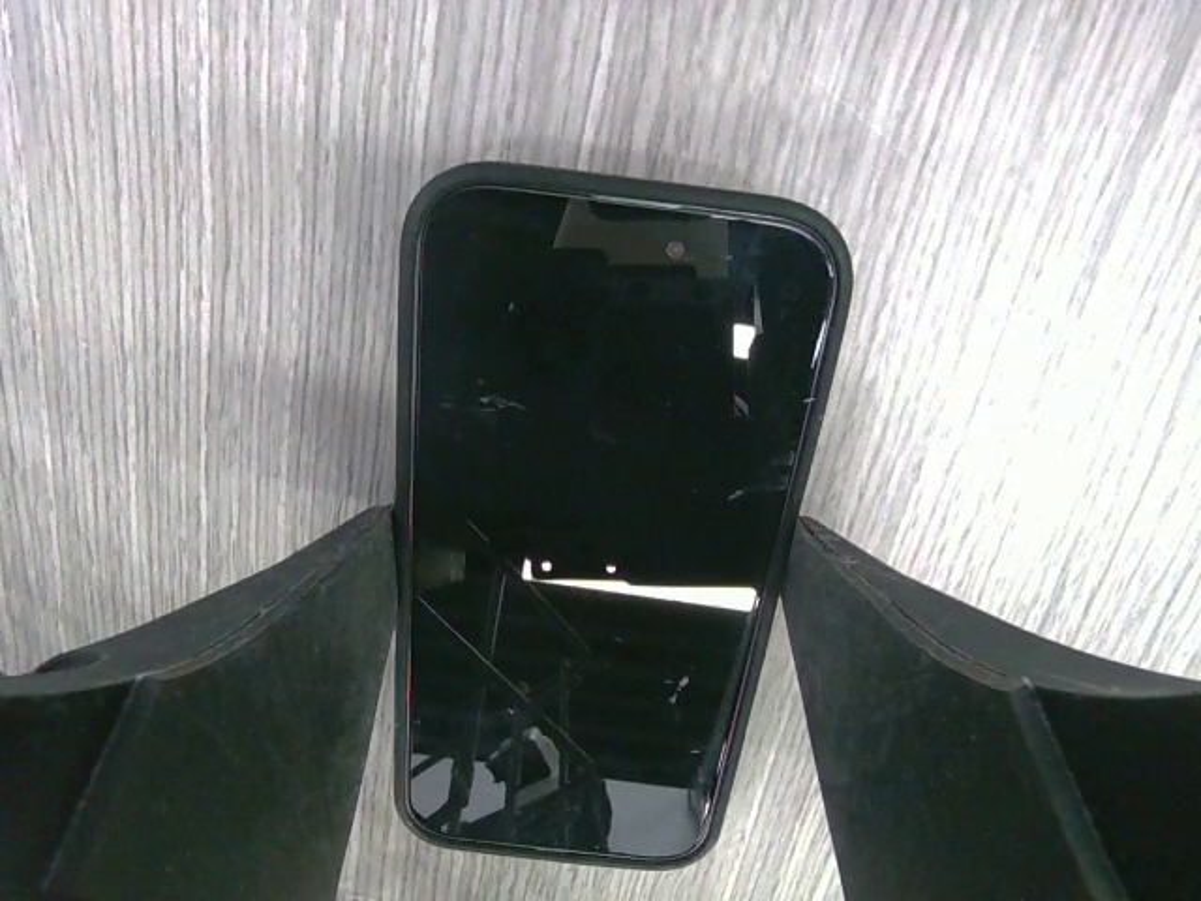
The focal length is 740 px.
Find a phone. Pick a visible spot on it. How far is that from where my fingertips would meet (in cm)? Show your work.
Where the fingertips would meet: pixel (589, 538), depth ≈ 14.9 cm
Phone: pixel (620, 342), depth ≈ 12.2 cm
Ahead = object depth - fingertip depth = 12.2 - 14.9 = -2.7 cm
Right of the fingertips ≈ 0.6 cm
Down from the fingertips ≈ -3.6 cm
Total distance = √(ahead² + right² + down²) = √((-2.7)² + 0.6² + (-3.6)²) = 4.5 cm
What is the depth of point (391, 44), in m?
0.127
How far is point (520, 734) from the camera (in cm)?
15.1
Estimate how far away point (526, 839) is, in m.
0.160
